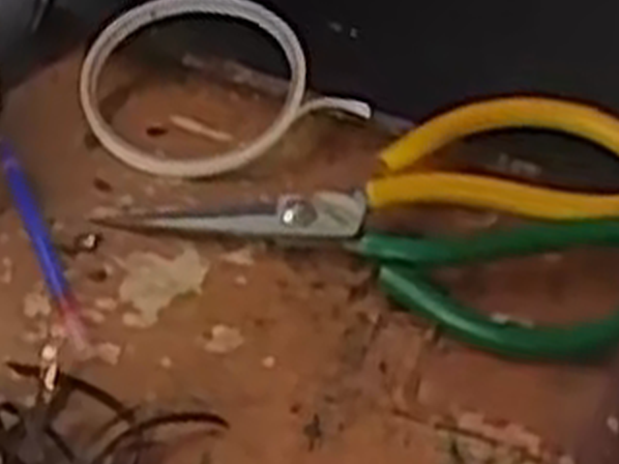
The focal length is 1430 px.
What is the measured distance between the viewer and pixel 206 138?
53.7 centimetres

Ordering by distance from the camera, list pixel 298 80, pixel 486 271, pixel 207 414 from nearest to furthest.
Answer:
pixel 207 414
pixel 486 271
pixel 298 80

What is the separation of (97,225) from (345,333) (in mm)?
96

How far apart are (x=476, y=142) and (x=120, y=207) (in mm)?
130

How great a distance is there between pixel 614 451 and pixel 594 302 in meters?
0.05

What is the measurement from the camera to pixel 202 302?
0.47 m

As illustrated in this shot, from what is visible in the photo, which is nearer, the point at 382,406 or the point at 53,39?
the point at 382,406

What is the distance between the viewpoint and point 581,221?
487 mm

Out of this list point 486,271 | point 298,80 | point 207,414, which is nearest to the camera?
point 207,414

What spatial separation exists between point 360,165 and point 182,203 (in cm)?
7.0

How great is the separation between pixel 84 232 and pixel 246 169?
0.07 m

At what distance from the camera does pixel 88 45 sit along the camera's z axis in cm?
57.1

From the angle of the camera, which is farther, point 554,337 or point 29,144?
point 29,144

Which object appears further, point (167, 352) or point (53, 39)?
point (53, 39)

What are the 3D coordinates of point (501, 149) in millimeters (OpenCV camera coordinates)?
(70, -30, 523)

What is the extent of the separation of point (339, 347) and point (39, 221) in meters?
0.12

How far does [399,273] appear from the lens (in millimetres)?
479

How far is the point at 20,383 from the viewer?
1.425 ft

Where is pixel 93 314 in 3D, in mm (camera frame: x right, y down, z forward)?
(-70, 27, 461)

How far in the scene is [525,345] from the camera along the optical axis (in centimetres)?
45.6

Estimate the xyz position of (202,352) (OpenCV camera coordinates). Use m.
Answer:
(-0.034, 0.039, 0.454)

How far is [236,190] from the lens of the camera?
514 mm

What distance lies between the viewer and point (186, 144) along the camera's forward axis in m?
0.54
